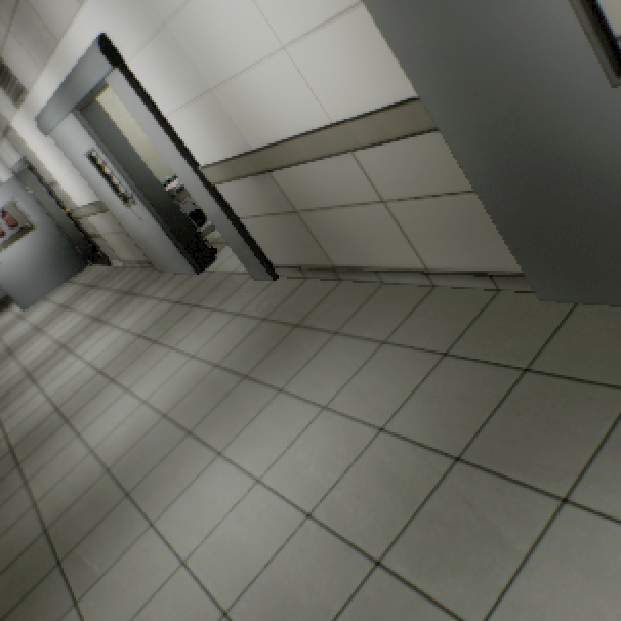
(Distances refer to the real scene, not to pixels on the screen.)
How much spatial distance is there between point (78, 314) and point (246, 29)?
6.59 meters

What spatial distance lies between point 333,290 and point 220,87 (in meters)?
1.61

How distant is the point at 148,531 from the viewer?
142 inches

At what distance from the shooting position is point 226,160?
460 centimetres

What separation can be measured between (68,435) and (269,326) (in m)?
2.01

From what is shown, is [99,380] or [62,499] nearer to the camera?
[62,499]

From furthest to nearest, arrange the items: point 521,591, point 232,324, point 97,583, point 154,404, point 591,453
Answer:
point 232,324, point 154,404, point 97,583, point 591,453, point 521,591

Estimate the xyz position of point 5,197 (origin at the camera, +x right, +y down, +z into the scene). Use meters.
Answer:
(-5.35, -2.02, 11.19)

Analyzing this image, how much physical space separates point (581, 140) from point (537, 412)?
1.05 m

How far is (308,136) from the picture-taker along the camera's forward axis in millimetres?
3609

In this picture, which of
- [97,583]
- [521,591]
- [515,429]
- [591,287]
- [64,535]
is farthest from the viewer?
[64,535]

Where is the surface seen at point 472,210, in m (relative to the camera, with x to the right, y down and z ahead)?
(0.78, -0.50, 3.15)

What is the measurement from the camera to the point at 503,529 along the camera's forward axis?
232cm

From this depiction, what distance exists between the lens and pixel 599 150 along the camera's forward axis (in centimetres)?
229

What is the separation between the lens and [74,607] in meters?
3.46

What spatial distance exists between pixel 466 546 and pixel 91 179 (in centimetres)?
648

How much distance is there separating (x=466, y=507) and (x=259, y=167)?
2636mm

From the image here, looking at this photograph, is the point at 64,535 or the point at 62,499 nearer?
the point at 64,535

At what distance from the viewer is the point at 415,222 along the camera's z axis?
11.7ft

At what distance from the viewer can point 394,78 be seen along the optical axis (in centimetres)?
286

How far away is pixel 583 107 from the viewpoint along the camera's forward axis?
2.20 m

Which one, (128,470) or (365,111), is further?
(128,470)

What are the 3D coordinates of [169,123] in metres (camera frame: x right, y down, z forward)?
(-1.11, -1.48, 4.97)
